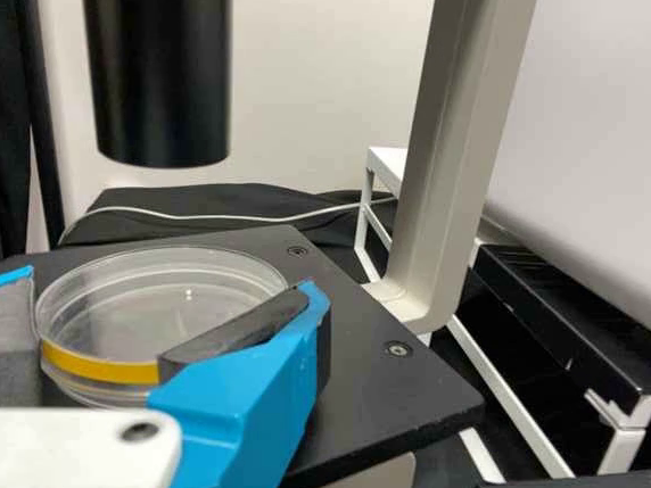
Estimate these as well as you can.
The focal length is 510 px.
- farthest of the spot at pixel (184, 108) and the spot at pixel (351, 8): The spot at pixel (351, 8)
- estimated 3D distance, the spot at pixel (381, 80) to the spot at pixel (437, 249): 0.747 m
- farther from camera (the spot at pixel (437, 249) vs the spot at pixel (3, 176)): The spot at pixel (3, 176)
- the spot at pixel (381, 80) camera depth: 0.934 m
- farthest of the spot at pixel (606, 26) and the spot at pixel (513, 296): The spot at pixel (513, 296)
